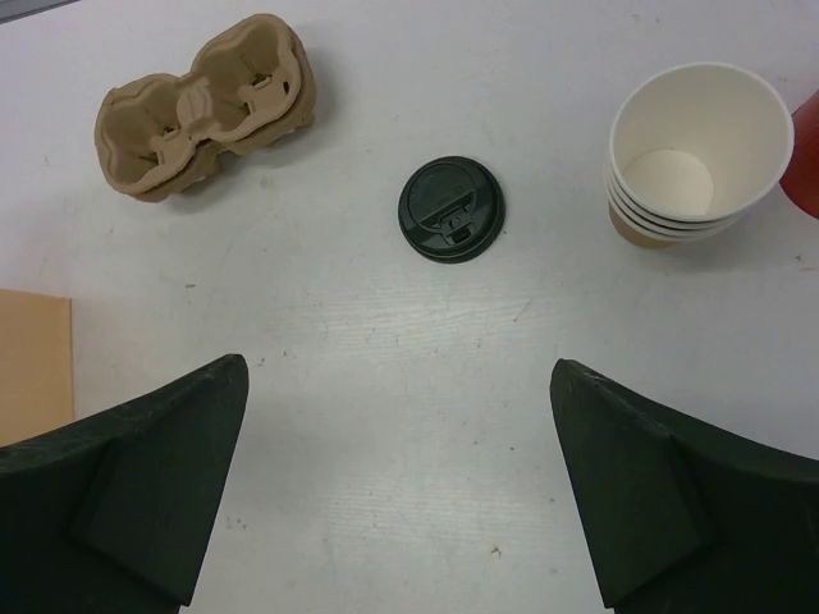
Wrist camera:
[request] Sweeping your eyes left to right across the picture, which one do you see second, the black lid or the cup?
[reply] the cup
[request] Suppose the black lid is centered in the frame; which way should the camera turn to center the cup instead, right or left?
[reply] right
